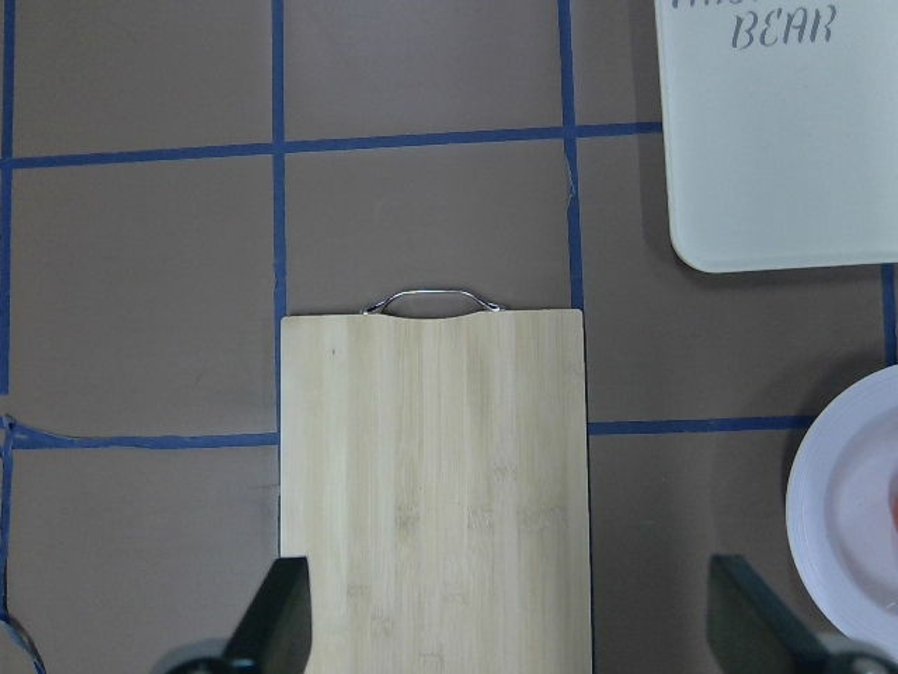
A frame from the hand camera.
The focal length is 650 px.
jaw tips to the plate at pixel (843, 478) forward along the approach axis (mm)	326
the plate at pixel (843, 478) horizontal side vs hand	right
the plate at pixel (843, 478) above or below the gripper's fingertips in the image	above
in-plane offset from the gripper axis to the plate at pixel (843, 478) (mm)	281 to the right; 84 down
